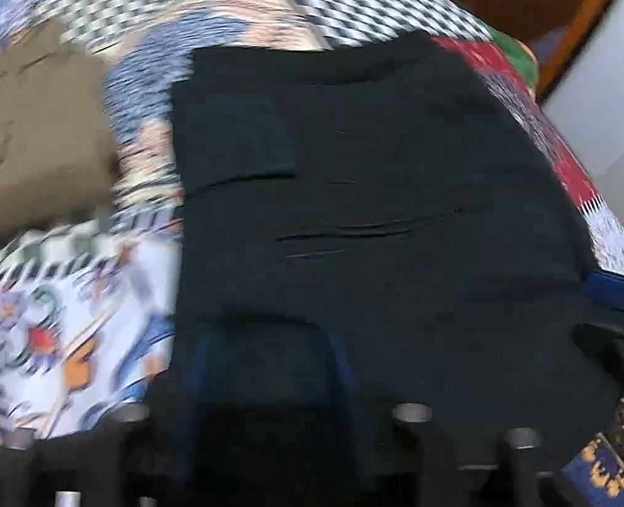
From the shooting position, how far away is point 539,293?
0.159m

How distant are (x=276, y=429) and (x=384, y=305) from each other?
57 mm

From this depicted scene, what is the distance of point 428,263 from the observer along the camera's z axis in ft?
0.485

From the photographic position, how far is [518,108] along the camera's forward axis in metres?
0.316

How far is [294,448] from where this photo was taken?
0.097 metres

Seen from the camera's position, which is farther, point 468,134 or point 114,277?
point 468,134

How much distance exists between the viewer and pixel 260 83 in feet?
0.577

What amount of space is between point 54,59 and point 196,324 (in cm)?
23.1

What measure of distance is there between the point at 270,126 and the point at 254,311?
0.084 meters

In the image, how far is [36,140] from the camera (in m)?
0.167

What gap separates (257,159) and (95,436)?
0.116 m

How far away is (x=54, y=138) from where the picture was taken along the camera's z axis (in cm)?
17.1

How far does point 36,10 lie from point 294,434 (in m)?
0.461

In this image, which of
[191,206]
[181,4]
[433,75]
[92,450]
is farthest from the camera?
[181,4]

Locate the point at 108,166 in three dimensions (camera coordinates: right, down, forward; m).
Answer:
(-0.107, -0.047, 0.180)

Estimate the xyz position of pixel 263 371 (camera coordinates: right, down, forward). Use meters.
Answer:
(-0.013, 0.034, 0.106)

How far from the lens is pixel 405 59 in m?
0.209

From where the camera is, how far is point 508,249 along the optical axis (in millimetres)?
163

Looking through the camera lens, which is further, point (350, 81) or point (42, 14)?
point (42, 14)

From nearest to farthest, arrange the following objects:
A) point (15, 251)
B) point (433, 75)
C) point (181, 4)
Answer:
point (15, 251) → point (433, 75) → point (181, 4)

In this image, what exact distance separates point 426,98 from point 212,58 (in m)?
0.121

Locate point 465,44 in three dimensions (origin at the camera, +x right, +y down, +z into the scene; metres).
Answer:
(0.163, -0.210, 0.328)
